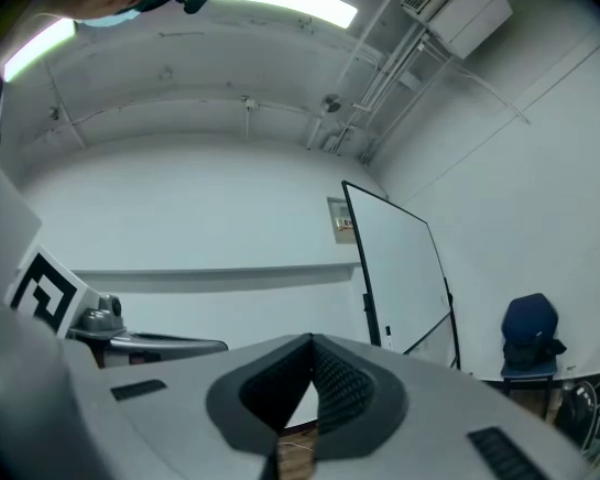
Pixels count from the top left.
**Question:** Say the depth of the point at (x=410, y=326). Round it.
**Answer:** It's roughly 67 cm from the lens.

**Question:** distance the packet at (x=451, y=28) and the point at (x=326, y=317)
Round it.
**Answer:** I can't spot any packet.

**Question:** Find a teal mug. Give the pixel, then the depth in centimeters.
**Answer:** No teal mug in view, so I can't say.

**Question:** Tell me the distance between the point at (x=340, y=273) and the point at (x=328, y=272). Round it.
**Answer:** It's about 14 cm.

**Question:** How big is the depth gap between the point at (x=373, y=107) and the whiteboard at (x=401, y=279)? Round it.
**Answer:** Estimated 86 cm.

